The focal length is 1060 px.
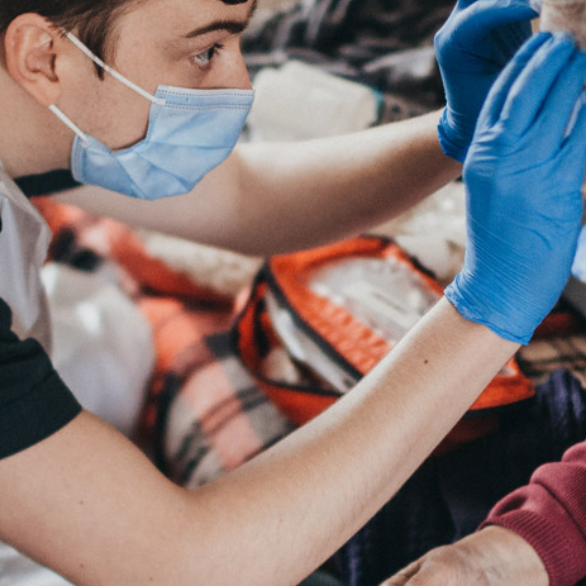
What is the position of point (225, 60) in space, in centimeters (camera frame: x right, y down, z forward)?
(-7, -23, 108)

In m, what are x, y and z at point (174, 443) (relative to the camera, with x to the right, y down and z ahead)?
(-0.17, 0.22, 1.53)

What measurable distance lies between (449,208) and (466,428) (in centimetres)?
46

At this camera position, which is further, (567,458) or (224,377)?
(224,377)

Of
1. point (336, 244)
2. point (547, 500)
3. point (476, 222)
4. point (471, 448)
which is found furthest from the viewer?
point (336, 244)

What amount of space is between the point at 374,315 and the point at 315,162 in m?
0.23

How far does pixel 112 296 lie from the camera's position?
5.54ft

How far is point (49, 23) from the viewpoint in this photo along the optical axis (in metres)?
0.99

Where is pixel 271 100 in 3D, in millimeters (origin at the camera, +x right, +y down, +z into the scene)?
(-39, -327, 1850)

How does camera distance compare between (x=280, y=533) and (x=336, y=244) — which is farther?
(x=336, y=244)

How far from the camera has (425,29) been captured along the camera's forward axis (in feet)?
6.53

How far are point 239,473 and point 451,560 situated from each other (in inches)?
8.6

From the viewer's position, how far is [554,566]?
1018 mm

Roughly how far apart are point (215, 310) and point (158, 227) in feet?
1.40

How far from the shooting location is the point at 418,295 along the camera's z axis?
148 centimetres

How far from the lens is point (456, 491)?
1.23m

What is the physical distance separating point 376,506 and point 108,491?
0.82 feet

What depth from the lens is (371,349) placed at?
140 cm

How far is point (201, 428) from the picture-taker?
4.96 ft

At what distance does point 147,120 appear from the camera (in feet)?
3.47

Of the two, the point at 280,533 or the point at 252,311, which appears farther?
the point at 252,311

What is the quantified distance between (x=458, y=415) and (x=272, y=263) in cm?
62

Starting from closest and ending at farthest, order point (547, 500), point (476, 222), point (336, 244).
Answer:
point (476, 222), point (547, 500), point (336, 244)
